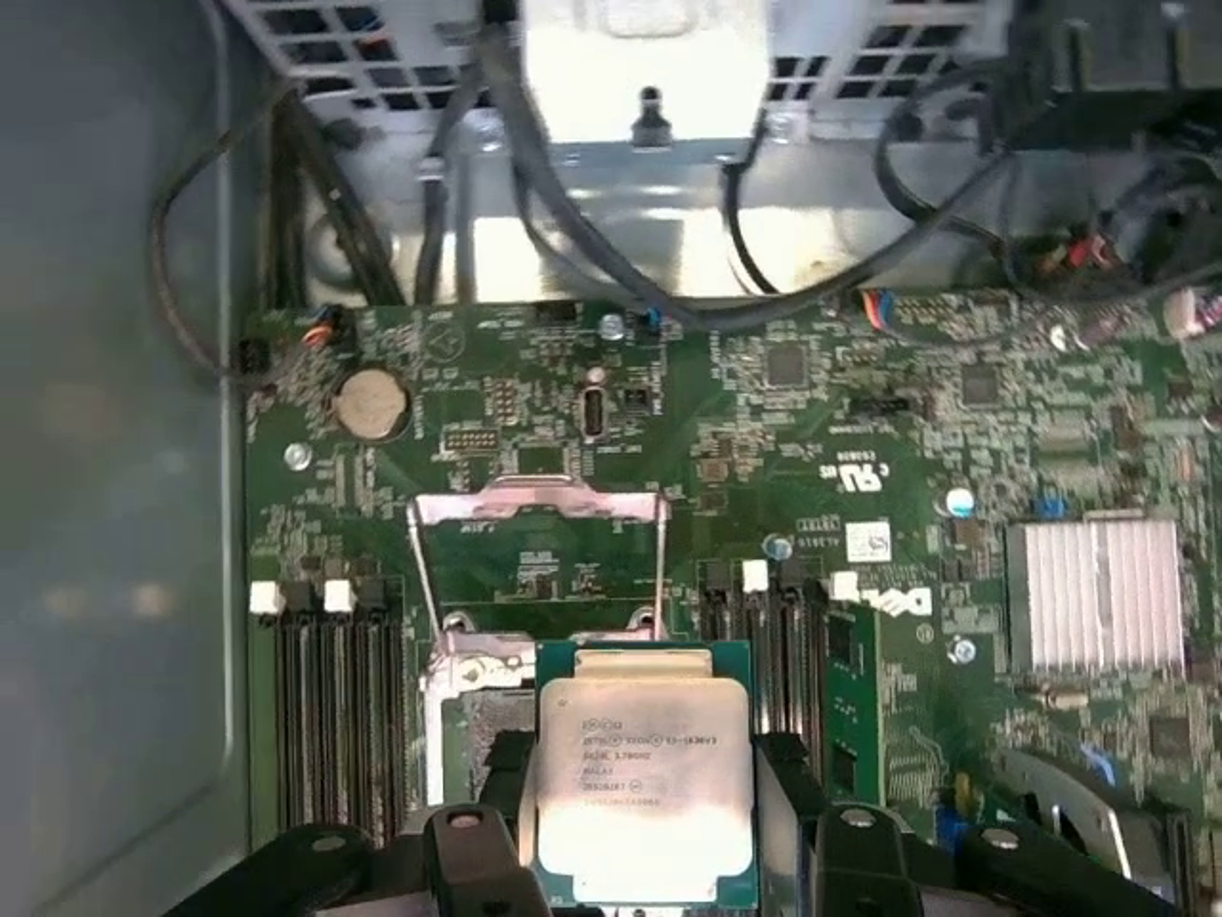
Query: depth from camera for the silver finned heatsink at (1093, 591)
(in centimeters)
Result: That's 21.4 centimeters.
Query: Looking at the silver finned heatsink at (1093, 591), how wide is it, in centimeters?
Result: 4.9 centimeters, roughly.
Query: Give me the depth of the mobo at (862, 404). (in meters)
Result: 0.221 meters, roughly.
